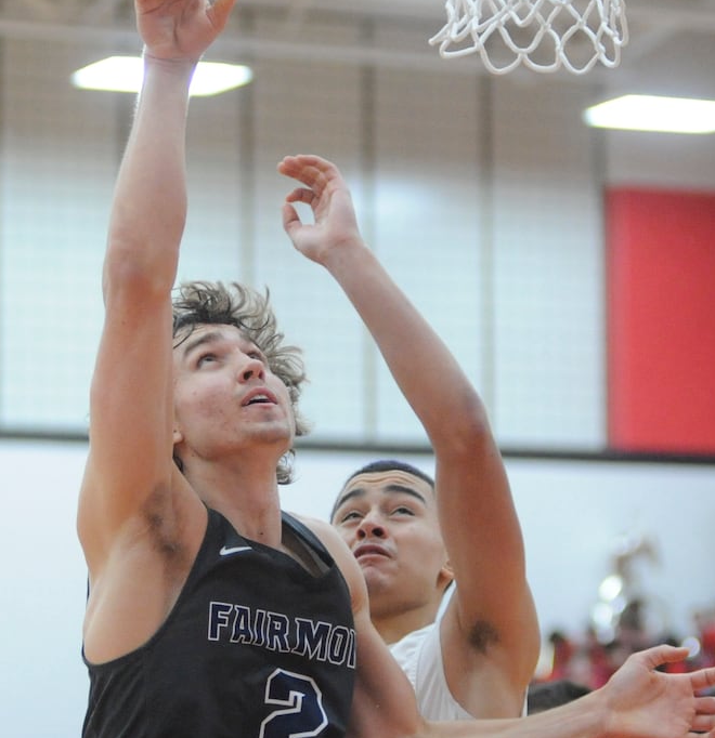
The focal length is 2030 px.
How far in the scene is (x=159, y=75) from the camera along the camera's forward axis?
3378 millimetres

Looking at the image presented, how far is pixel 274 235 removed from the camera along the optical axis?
59.7 feet

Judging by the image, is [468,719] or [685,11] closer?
[468,719]

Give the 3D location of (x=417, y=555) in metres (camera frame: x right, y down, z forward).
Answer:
(0.13, 0.39, 4.23)

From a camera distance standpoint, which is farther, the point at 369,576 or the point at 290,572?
the point at 369,576

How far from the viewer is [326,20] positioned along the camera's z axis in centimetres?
1853

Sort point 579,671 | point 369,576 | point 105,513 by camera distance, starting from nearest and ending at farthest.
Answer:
point 105,513 < point 369,576 < point 579,671

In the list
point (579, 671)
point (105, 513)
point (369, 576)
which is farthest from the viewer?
point (579, 671)

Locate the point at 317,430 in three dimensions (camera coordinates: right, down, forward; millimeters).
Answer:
(-354, 549, 18226)

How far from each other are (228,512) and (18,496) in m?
13.5

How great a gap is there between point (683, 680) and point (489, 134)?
1633 centimetres

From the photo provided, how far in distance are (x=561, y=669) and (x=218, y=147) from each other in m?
5.54

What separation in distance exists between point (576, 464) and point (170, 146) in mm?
15794

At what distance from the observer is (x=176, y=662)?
3.20m

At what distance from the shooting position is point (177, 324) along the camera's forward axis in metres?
3.68

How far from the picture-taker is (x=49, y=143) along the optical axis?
1753cm

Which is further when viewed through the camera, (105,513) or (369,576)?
(369,576)

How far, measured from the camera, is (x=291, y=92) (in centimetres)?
1852

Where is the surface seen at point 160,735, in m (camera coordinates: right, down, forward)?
(-0.31, 0.57, 3.17)

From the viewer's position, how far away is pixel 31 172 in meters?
17.4

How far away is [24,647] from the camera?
16.4 meters

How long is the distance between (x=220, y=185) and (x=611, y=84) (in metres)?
3.90

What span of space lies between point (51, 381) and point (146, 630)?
14.2 meters
